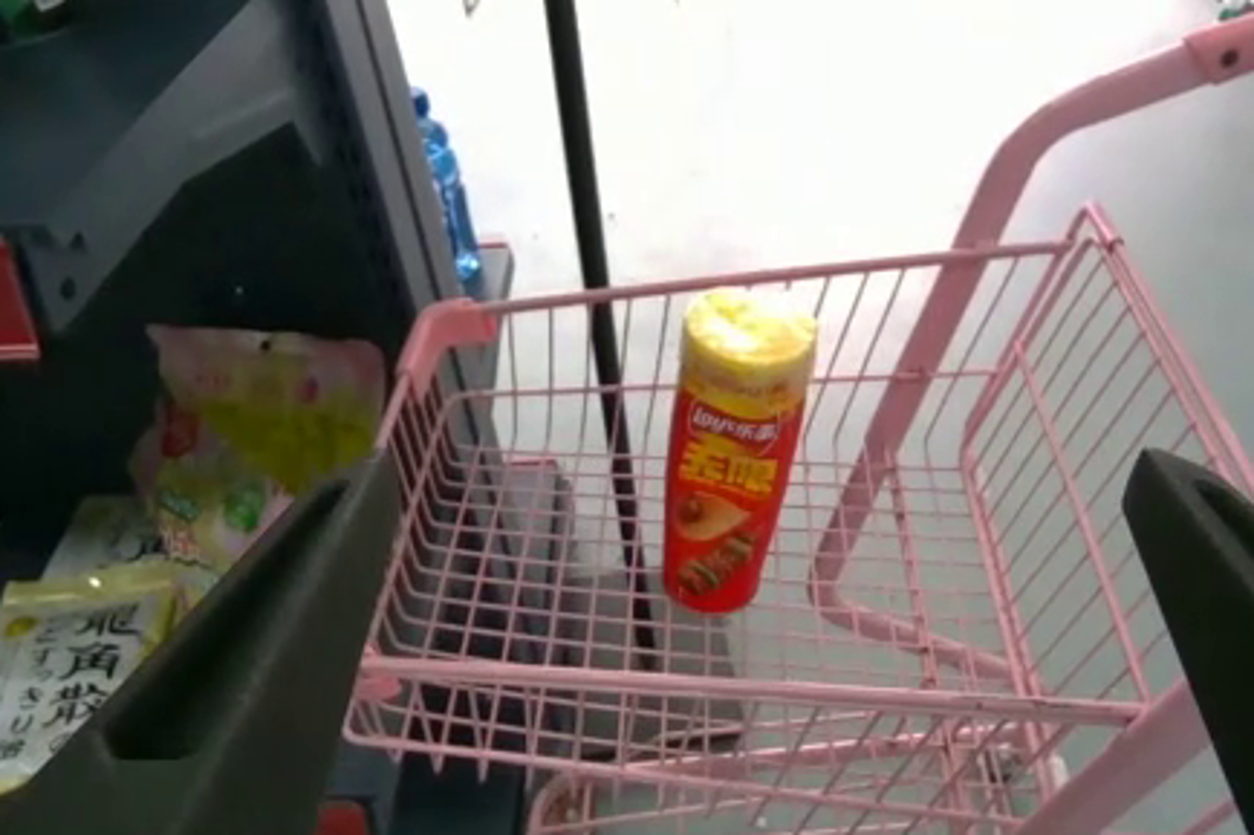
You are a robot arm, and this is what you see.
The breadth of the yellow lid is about 2.5 inches.
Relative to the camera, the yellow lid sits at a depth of 18.2 inches.
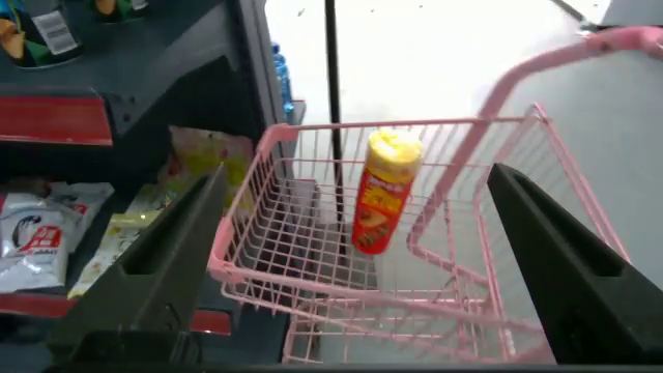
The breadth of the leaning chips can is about 2.6 inches.
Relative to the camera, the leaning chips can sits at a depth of 18.4 inches.
